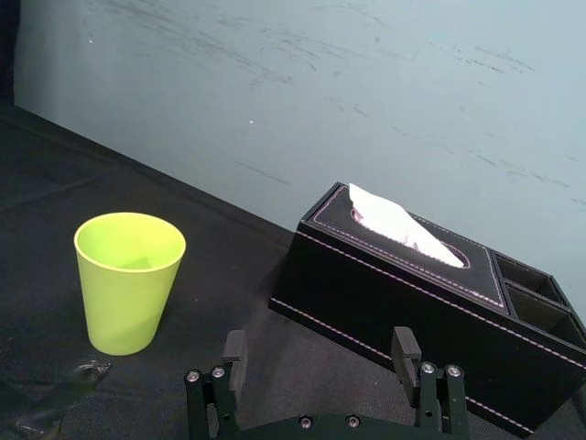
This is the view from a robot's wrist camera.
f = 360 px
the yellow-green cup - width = 5.6 centimetres.
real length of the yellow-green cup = 9.6 centimetres.
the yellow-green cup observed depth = 20.4 centimetres.
